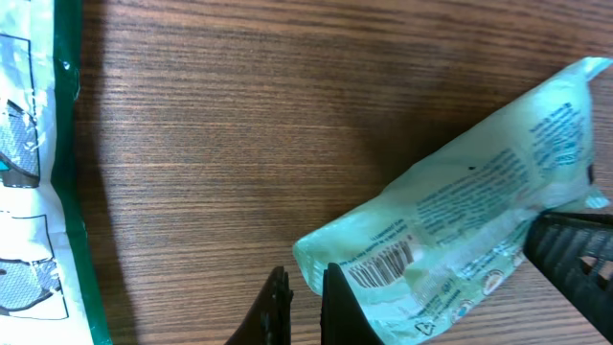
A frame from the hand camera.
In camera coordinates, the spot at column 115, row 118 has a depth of 100 mm.
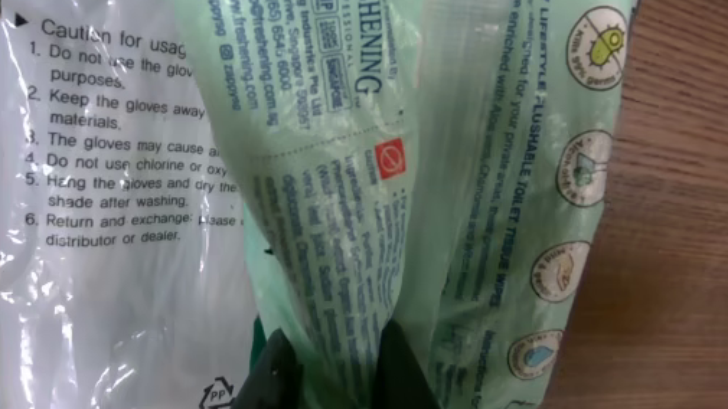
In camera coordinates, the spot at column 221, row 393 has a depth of 106 mm.
